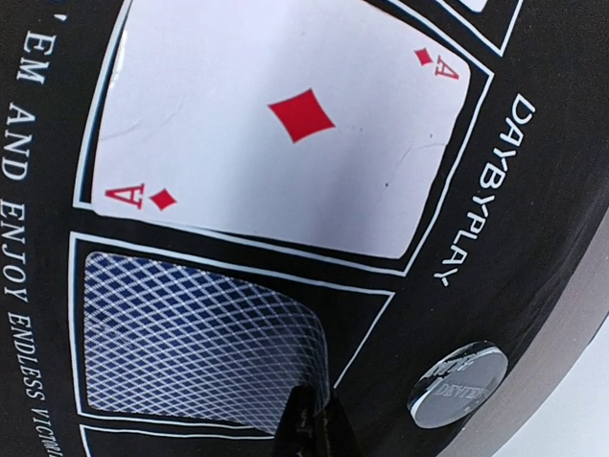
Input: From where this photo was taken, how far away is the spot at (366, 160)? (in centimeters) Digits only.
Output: 7.9
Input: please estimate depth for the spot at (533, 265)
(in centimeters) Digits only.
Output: 13.1
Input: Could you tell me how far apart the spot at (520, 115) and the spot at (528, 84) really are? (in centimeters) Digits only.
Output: 1.2
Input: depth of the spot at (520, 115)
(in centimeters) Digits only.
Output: 8.9
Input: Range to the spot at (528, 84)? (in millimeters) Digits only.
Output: 85
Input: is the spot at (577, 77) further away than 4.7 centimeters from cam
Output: yes
